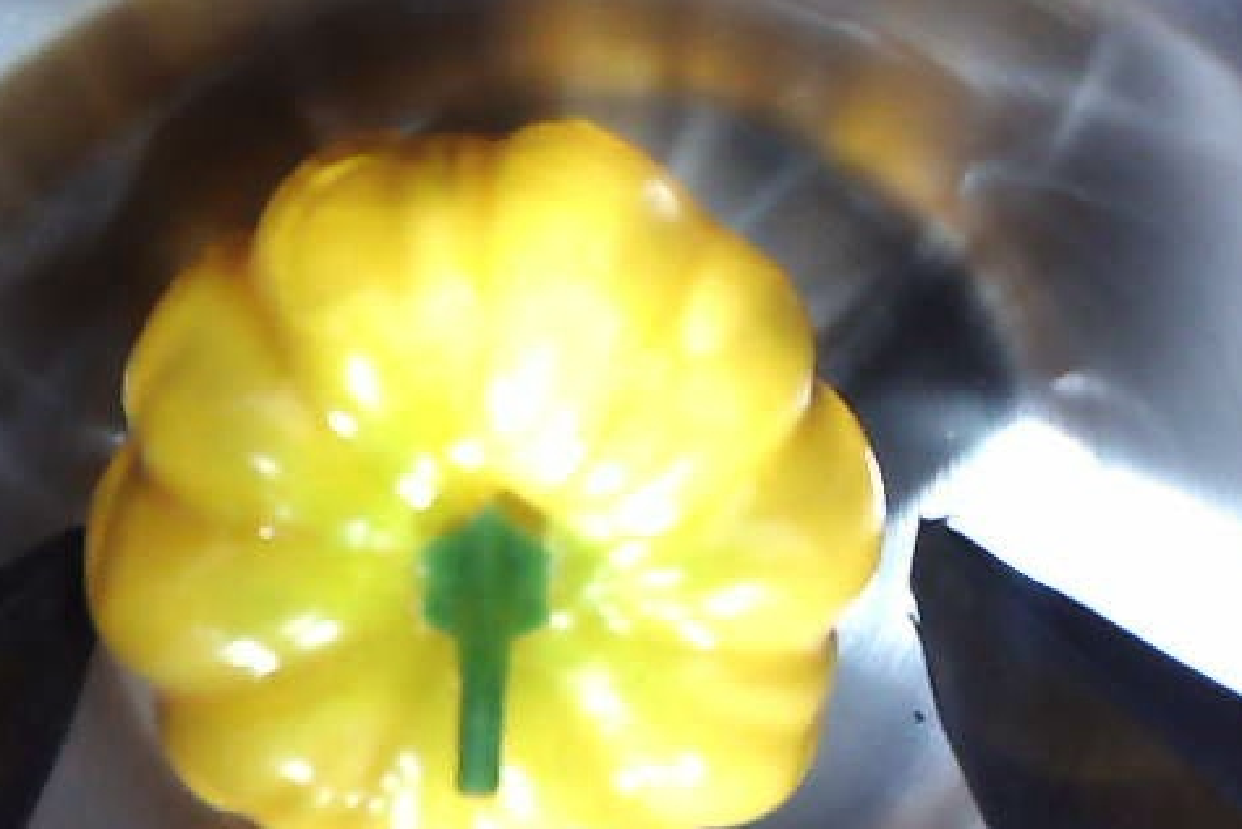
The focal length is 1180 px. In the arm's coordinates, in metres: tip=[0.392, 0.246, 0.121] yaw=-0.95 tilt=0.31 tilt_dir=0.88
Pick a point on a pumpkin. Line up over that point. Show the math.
Pumpkin: at (485, 495)
Where the gripper would land: (513, 564)
Error right in the picture ≈ -0.002 m
Error up in the picture ≈ 0.013 m
Picture right, in the arm's axes = (cos(yaw), sin(yaw)) = (cos(-0.95), sin(-0.95)) = (0.582, -0.813)
Picture up, in the arm's axes = (-sin(yaw), cos(yaw)) = (0.813, 0.582)
Move = error right × picture right + error up × picture up = -0.002 × (0.582, -0.813) + 0.013 × (0.813, 0.582) = (0.009, 0.009) m
New position = tip + move = (0.392, 0.246) + (0.009, 0.009) = (0.401, 0.255) m
Length of the move = √(0.009² + 0.009²) = 0.013 m
Already lined up (within 0.02 m)? 0.013 < 0.02, so yes
